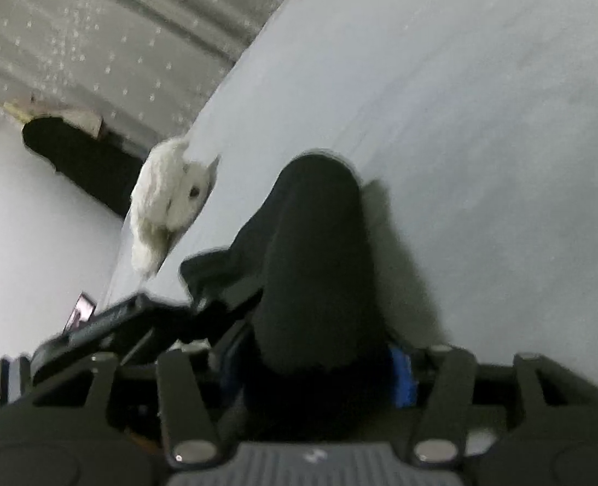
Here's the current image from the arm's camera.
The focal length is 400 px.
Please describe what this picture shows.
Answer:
The picture shows a dark object held upright between gripper jaws over a pale, plain surface, with a fluffy white toy and another dark object in the background.
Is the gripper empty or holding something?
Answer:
Holding something
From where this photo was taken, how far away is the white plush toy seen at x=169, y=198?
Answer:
About 0.60 m from the camera.
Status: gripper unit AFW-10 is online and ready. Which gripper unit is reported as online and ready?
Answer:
The unit reported as online and ready is AFW-10.
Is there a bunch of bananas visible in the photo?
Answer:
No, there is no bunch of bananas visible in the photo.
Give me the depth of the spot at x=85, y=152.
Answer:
Roughly 2.40 m.
